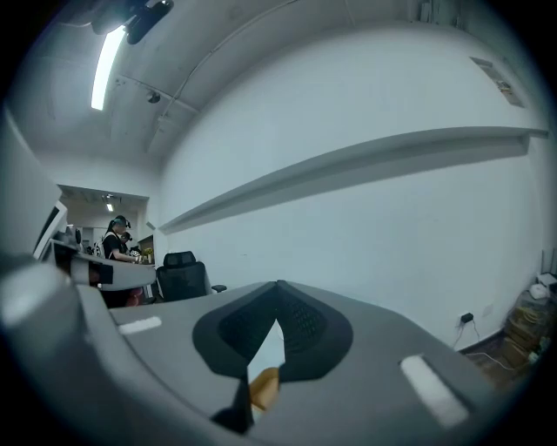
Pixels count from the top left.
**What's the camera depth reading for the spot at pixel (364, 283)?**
25.0 inches

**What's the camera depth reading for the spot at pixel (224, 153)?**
42.1 inches

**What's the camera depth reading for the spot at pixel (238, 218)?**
45.6 inches

